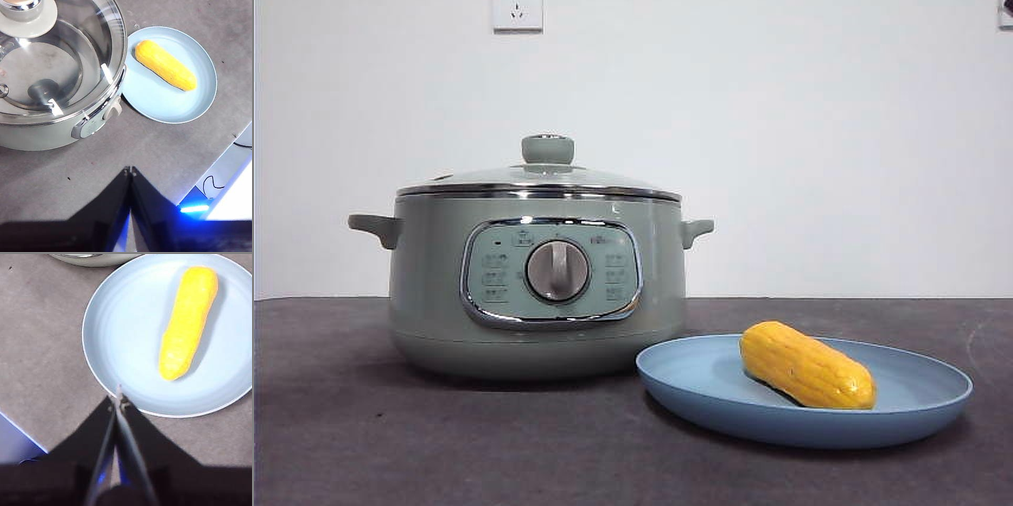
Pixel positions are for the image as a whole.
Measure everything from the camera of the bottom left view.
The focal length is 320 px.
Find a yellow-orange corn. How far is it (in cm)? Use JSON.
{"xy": [189, 323], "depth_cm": 32.8}
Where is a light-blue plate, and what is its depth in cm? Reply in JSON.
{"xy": [112, 327], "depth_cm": 37.0}
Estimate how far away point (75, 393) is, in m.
0.351
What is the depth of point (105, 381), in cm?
33.1
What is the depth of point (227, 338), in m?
0.339
